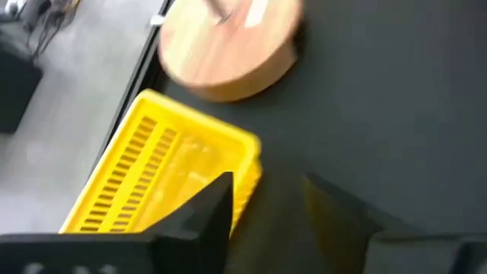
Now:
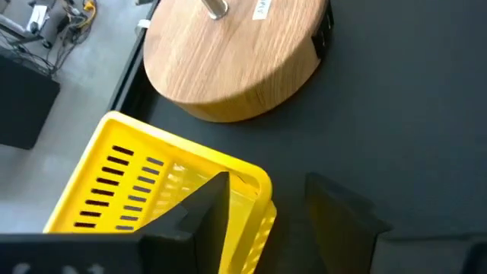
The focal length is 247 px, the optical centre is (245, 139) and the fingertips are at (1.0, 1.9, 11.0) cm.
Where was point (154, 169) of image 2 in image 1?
[169, 137]
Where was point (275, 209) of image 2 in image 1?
[262, 167]
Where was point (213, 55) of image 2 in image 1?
[217, 50]
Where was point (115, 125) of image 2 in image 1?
[145, 103]
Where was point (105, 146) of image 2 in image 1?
[136, 119]
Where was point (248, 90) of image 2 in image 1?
[244, 76]
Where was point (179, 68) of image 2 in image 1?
[191, 58]
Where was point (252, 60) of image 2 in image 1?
[247, 54]
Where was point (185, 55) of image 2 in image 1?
[195, 49]
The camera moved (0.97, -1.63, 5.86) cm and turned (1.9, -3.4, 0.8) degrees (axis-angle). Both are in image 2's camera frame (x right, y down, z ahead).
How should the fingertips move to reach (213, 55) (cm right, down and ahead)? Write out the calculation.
Same point in image 1: (217, 50)
Lens distortion: small
Without the rotation = (217, 50) rotated by (-1.9, 3.4, -0.8) degrees = (231, 60)
Disparity in x = 231 - 213 = 18 px
Pixels from centre = 231 - 245 = -14 px
Depth = (focal length * move right - pixels from centre * move ahead) / disparity = (247 * 0.97 - (-14) * 5.86) / 18 = (239.59 - (-82.04)) / 18 = 321.63 / 18 = 17.9 cm
Right of the camera = (x - centre x) * depth / focal length = (213 - 245) * 17.9 / 247 = -2.3 cm
Down from the camera = (y - centre y) * depth / focal length = (55 - 139) * 17.9 / 247 = -6.1 cm
Offset = (right, down, depth) - fingertips = (-2.3, -6.1, 17.9) - (1.0, 1.9, 11.0) = (-3.3, -8.0, 6.9) cm
Between the fingers? no
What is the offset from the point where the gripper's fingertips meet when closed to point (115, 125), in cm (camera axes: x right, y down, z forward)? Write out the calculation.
Same point in image 1: (145, 103)
Lens distortion: small
Without the rotation = (145, 103) rotated by (-1.9, 3.4, -0.8) degrees = (162, 113)
Disparity in x = 162 - 115 = 47 px
Pixels from centre = 162 - 245 = -83 px
Depth = (focal length * move right - pixels from centre * move ahead) / disparity = (247 * 0.97 - (-83) * 5.86) / 47 = (239.59 - (-486.38)) / 47 = 725.97 / 47 = 15.4 cm
Right of the camera = (x - centre x) * depth / focal length = (115 - 245) * 15.4 / 247 = -8.1 cm
Down from the camera = (y - centre y) * depth / focal length = (125 - 139) * 15.4 / 247 = -0.9 cm
Offset = (right, down, depth) - fingertips = (-8.1, -0.9, 15.4) - (1.0, 1.9, 11.0) = (-9.1, -2.8, 4.4) cm
Between the fingers? no
